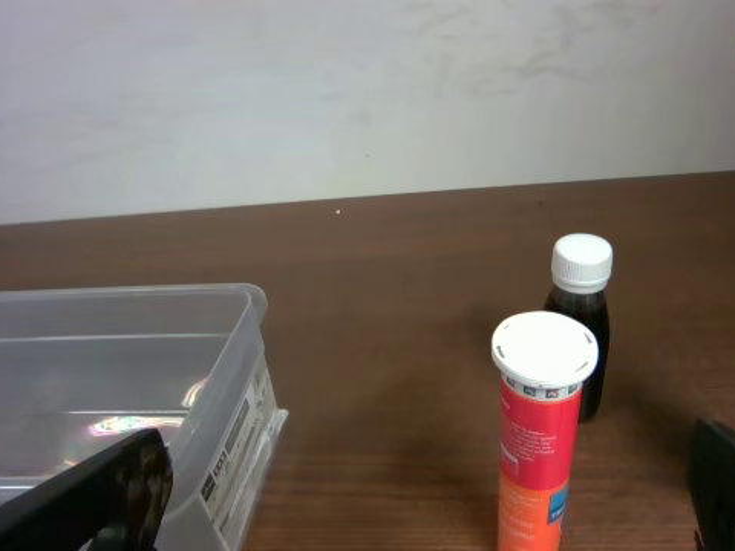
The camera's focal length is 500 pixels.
Estimate the distance that separates point (x=368, y=127) and point (x=493, y=94). (in m) Number only.

0.150

Estimate the distance that separates point (x=140, y=58) and point (x=311, y=114). (in m) Number only.

0.196

Estimate the distance that separates point (x=443, y=126) and point (x=245, y=43). (in m) Number only.

0.238

